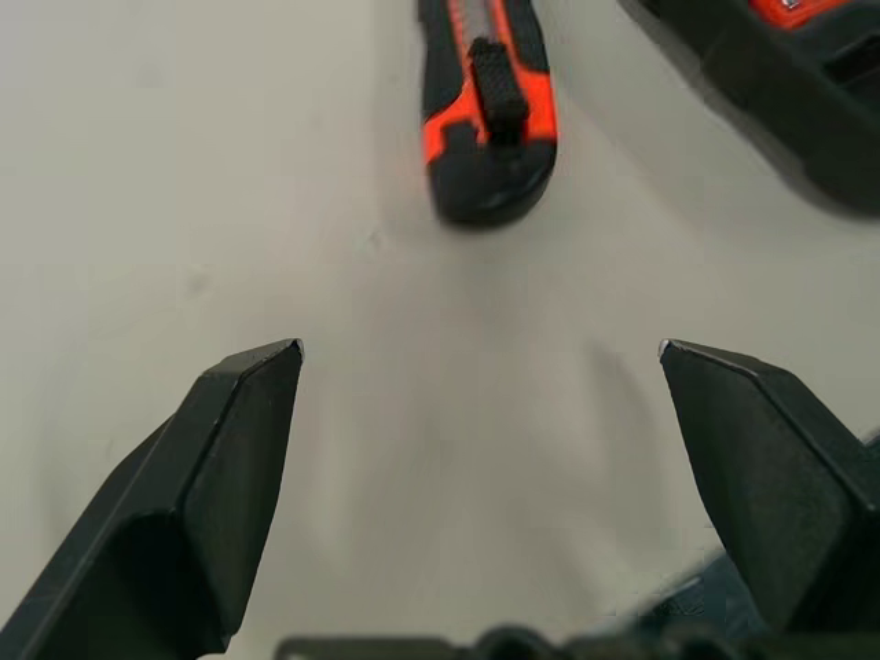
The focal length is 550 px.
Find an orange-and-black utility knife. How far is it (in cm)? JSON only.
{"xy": [490, 109], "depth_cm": 14.1}
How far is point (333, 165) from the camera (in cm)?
15.5
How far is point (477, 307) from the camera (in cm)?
14.2
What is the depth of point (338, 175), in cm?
15.4
